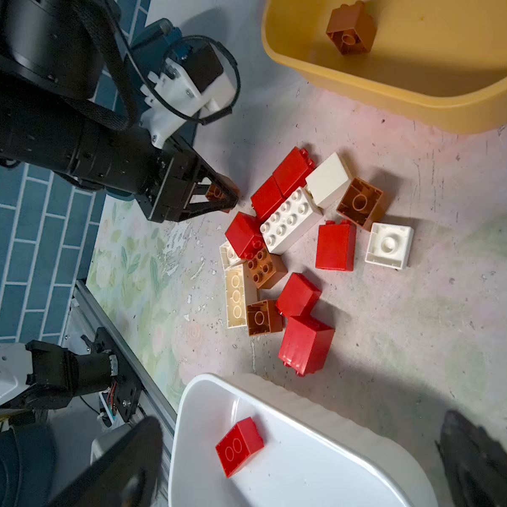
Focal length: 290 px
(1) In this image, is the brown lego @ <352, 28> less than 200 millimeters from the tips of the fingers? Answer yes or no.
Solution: no
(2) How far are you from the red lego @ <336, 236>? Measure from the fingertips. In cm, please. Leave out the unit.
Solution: 18.3
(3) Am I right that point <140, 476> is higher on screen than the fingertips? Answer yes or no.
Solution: no
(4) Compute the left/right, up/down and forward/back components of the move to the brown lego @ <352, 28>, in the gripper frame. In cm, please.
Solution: 5.0 right, 14.6 up, 24.3 forward
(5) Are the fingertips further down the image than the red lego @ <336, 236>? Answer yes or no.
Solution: yes
